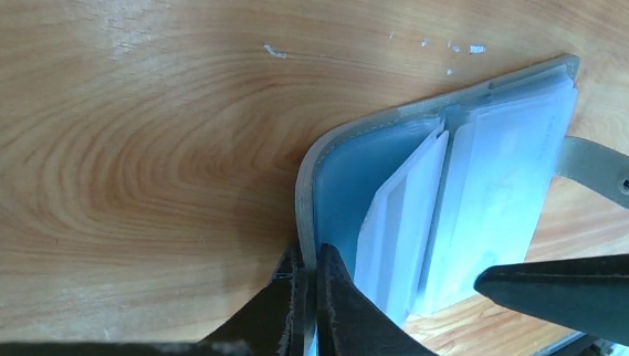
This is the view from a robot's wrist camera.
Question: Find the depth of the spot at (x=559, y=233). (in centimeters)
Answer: 28.9 centimetres

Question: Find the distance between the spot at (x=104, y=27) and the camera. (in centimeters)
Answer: 9.1 centimetres

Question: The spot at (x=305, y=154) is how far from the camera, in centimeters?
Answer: 13.6 centimetres

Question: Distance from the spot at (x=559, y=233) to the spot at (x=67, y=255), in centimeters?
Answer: 27.5 centimetres

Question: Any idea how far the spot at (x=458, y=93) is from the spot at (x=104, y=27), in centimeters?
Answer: 11.2 centimetres

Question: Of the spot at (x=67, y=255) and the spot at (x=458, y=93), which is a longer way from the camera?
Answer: The spot at (x=458, y=93)

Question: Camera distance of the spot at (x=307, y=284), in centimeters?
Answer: 11.4 centimetres

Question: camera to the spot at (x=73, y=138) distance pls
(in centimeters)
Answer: 9.7 centimetres

